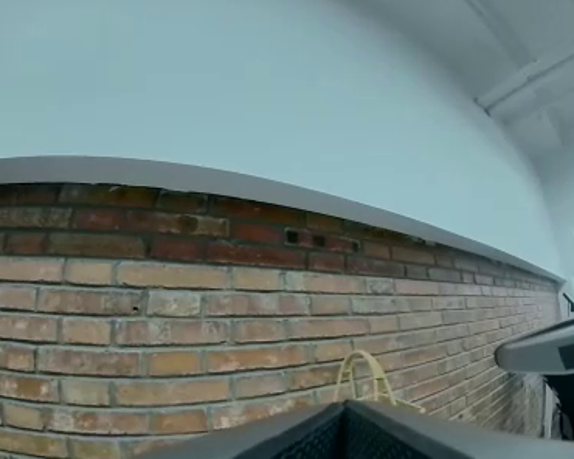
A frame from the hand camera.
What distance separates the basket seen at column 363, row 371 from the camera (cm)? Round it. Format: JSON Answer: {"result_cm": 52}
Distance of the surface at column 239, row 307 from the lens (cm)? Round it. Format: JSON Answer: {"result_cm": 50}
How far back from the lens is the surface at column 537, row 424 (cm)? Round it. Format: JSON Answer: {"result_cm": 70}
How far is the surface at column 514, row 189 from me, looking through this camera (cm)? Round it. Format: JSON Answer: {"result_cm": 122}
What's the depth of the surface at column 404, row 163 in this frame (cm)? Round it. Format: JSON Answer: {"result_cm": 68}
